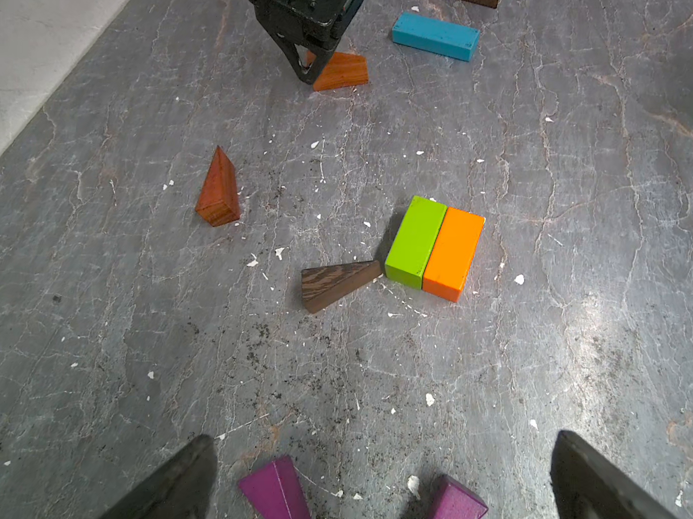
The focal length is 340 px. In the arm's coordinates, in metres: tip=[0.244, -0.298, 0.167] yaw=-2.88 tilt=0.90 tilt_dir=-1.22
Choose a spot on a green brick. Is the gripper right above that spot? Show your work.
Green brick: pixel (416, 241)
Where the gripper would land: (410, 439)
Offset right in the picture ~ 0.011 m
Offset up in the picture ~ 0.127 m
Picture right, in the arm's axes = (cos(yaw), sin(yaw)) = (cos(-2.88), sin(-2.88)) = (-0.966, -0.259)
Picture up, in the arm's axes = (-sin(yaw), cos(yaw)) = (0.259, -0.966)
Move = offset right * picture right + offset up * picture up = 0.011 * (-0.966, -0.259) + 0.127 * (0.259, -0.966) = (0.022, -0.126) m
New position = tip + move = (0.244, -0.298) + (0.022, -0.126) = (0.266, -0.424) m
Distance to move = sqrt(0.022**2 + (-0.126)**2) = 0.128 m
Lined up (within 0.02 m)? 0.128 >= 0.02, so no
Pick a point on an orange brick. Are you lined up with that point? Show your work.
Orange brick: pixel (452, 254)
Where the gripper would land: (410, 439)
Offset right in the picture ~ 0.037 m
Offset up in the picture ~ 0.116 m
Picture right, in the arm's axes = (cos(yaw), sin(yaw)) = (cos(-2.88), sin(-2.88)) = (-0.966, -0.259)
Picture up, in the arm's axes = (-sin(yaw), cos(yaw)) = (0.259, -0.966)
Move = offset right * picture right + offset up * picture up = 0.037 * (-0.966, -0.259) + 0.116 * (0.259, -0.966) = (-0.006, -0.122) m
New position = tip + move = (0.244, -0.298) + (-0.006, -0.122) = (0.238, -0.420) m
Distance to move = sqrt((-0.006)**2 + (-0.122)**2) = 0.122 m
Lined up (within 0.02 m)? 0.122 >= 0.02, so no
